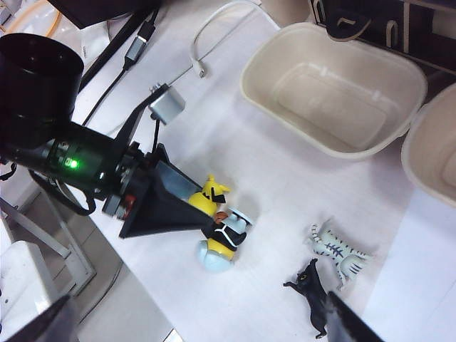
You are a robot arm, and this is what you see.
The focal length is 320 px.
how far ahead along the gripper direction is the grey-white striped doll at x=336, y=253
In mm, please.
Looks like 149 mm.
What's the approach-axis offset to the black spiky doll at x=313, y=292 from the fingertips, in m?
I'd say 0.126 m.
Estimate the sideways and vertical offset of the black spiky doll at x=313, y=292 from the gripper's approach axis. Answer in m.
To center the black spiky doll at x=313, y=292 on the tool axis, the gripper moves 0.078 m right and 0.159 m down.
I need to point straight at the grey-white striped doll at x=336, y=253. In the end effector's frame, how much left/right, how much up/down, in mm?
The gripper should go 100 mm right and 134 mm down.
